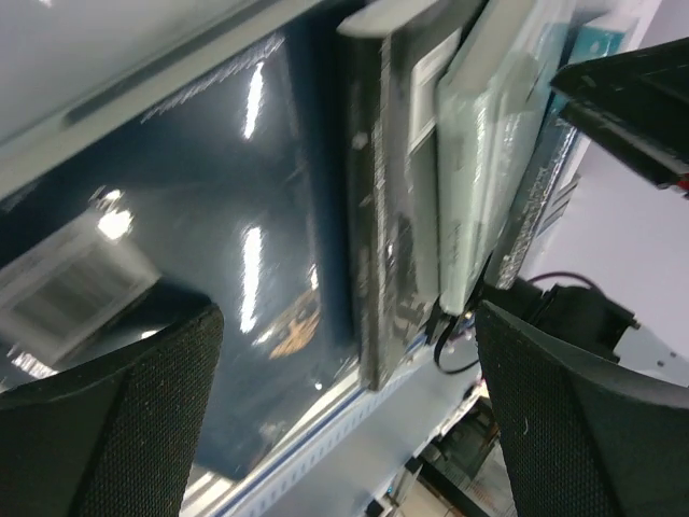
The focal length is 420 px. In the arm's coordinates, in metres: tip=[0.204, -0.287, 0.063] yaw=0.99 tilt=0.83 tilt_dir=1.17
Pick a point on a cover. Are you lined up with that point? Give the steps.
Cover: at (219, 185)
Spot straight below the gripper: (281, 265)
Gap right in the picture ~ -0.019 m
Gap up in the picture ~ 0.046 m
Picture right, in the arm's axes = (cos(yaw), sin(yaw)) = (cos(0.99), sin(0.99)) = (0.549, 0.836)
Picture up, in the arm's axes = (-sin(yaw), cos(yaw)) = (-0.836, 0.549)
Move = gap right * picture right + gap up * picture up = -0.019 * (0.549, 0.836) + 0.046 * (-0.836, 0.549) = (-0.049, 0.009) m
Target = tip + move = (0.204, -0.287) + (-0.049, 0.009) = (0.155, -0.278) m
Length of the move = sqrt((-0.049)**2 + 0.009**2) = 0.050 m
Lined up (within 0.02 m)? 0.050 >= 0.02, so no
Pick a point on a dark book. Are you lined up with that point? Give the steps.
Dark book: at (401, 43)
Spot straight below the gripper: (281, 265)
Gap right in the picture ~ 0.032 m
Gap up in the picture ~ 0.080 m
Picture right, in the arm's axes = (cos(yaw), sin(yaw)) = (cos(0.99), sin(0.99)) = (0.549, 0.836)
Picture up, in the arm's axes = (-sin(yaw), cos(yaw)) = (-0.836, 0.549)
Move = gap right * picture right + gap up * picture up = 0.032 * (0.549, 0.836) + 0.080 * (-0.836, 0.549) = (-0.049, 0.071) m
Target = tip + move = (0.204, -0.287) + (-0.049, 0.071) = (0.155, -0.216) m
Length of the move = sqrt((-0.049)**2 + 0.071**2) = 0.086 m
Lined up (within 0.02 m)? 0.086 >= 0.02, so no
